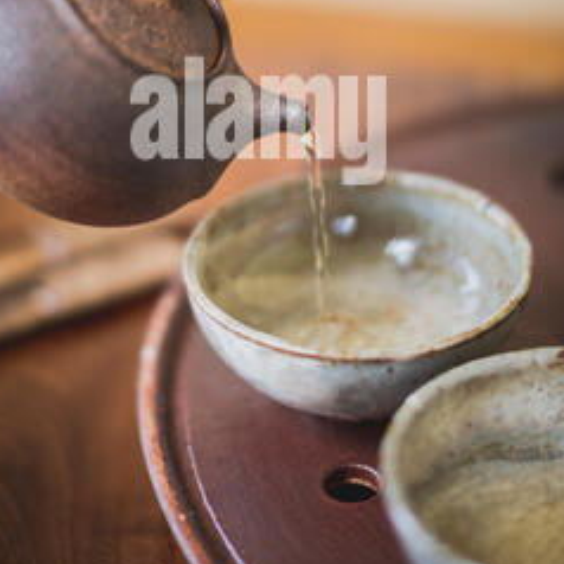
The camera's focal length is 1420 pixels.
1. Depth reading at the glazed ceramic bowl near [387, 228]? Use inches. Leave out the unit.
20.6
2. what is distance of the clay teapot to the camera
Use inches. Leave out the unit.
16.1
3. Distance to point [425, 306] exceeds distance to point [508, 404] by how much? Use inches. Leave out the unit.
3.3
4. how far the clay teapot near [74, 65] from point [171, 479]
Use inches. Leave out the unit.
5.4
